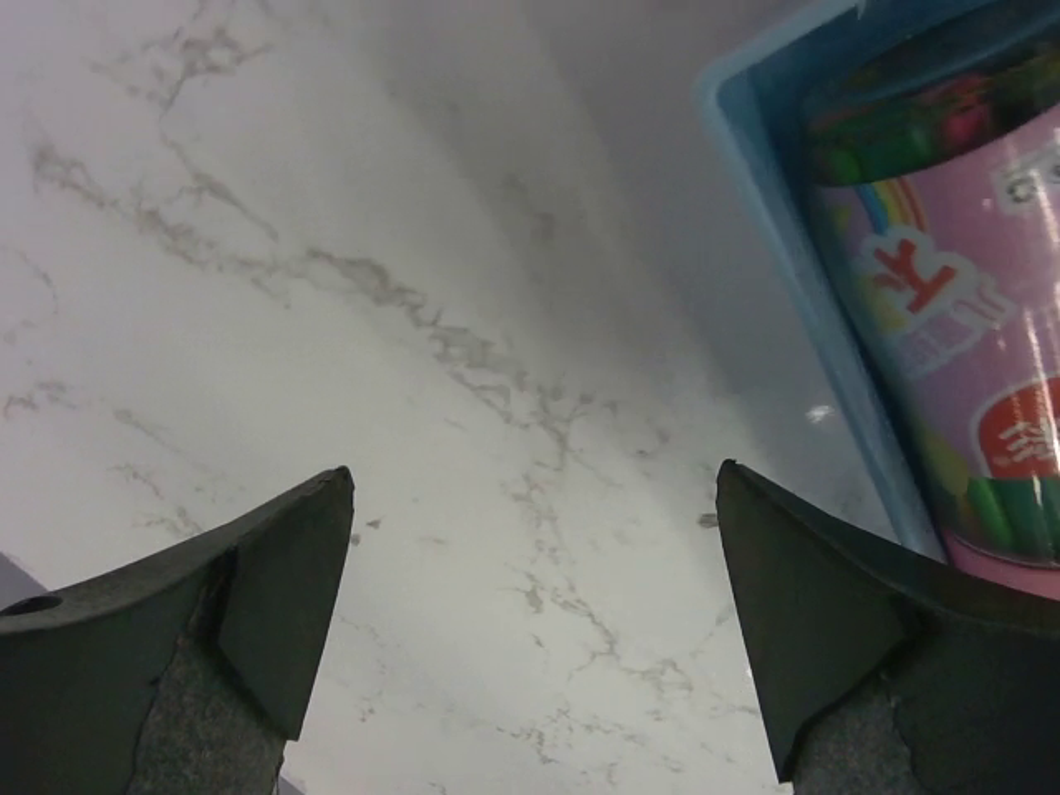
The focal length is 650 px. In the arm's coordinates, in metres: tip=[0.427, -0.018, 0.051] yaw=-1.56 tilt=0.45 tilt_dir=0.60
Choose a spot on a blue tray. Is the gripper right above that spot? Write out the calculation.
Blue tray: pixel (766, 183)
Spot straight below the gripper: (568, 403)
Offset right in the image ≈ 0.044 m
Offset up in the image ≈ 0.062 m
Image right, in the arm's axes = (cos(yaw), sin(yaw)) = (cos(-1.56), sin(-1.56)) = (0.011, -1.000)
Image up, in the arm's axes = (-sin(yaw), cos(yaw)) = (1.000, 0.011)
Move = offset right · image right + offset up · image up = 0.044 · (0.011, -1.000) + 0.062 · (1.000, 0.011) = (0.062, -0.043) m
Target = tip + move = (0.427, -0.018) + (0.062, -0.043) = (0.489, -0.061) m
Length of the move = √(0.062² + (-0.043)²) = 0.075 m
Lined up (within 0.02 m)? 0.075 ≥ 0.02, so no
